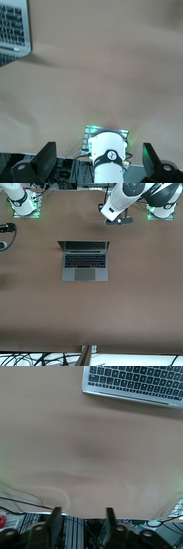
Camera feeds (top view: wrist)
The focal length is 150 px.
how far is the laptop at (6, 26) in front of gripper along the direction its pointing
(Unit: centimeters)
27.3 cm
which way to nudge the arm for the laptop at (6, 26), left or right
Left
